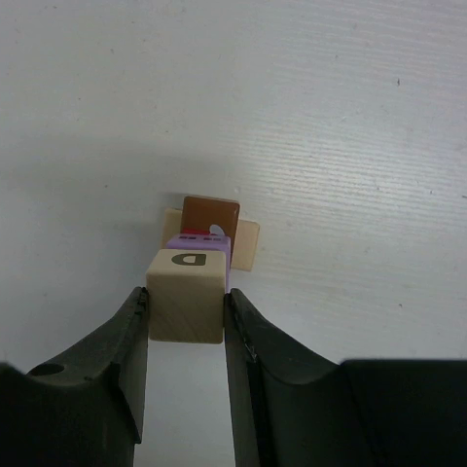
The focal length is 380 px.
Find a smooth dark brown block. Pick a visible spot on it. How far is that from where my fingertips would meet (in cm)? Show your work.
Where the fingertips would meet: pixel (187, 296), depth ~ 14.9 cm
Smooth dark brown block: pixel (208, 216), depth ~ 20.2 cm
Forward = object depth - fingertip depth = 20.2 - 14.9 = 5.3 cm
Right of the fingertips ~ 1.1 cm
Down from the fingertips ~ -3.4 cm
Straight-line distance = sqrt(forward**2 + right**2 + down**2) = sqrt(5.3**2 + 1.1**2 + (-3.4)**2) = 6.4 cm
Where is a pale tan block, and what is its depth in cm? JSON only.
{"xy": [186, 292], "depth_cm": 14.1}
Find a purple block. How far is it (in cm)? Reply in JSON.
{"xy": [184, 240], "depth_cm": 18.0}
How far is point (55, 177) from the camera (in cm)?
24.9
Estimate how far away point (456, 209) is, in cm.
22.7
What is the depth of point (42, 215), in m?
0.25
